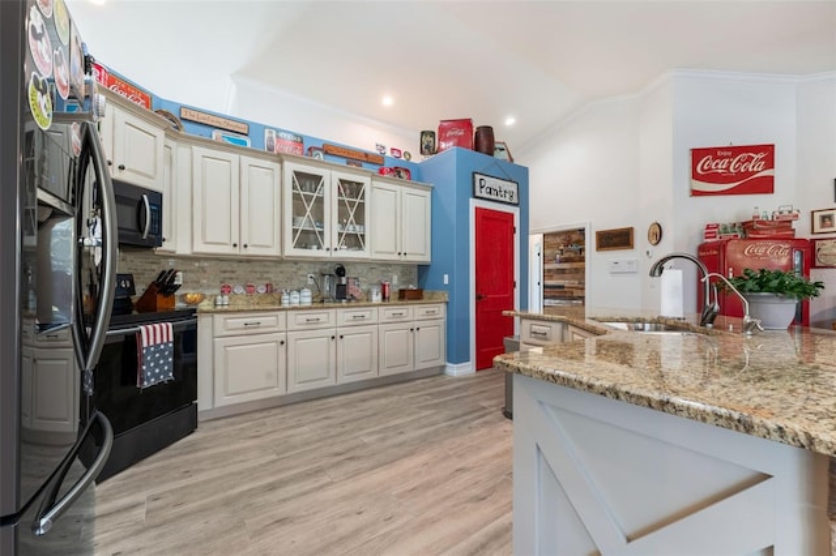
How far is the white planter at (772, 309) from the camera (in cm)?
165.9
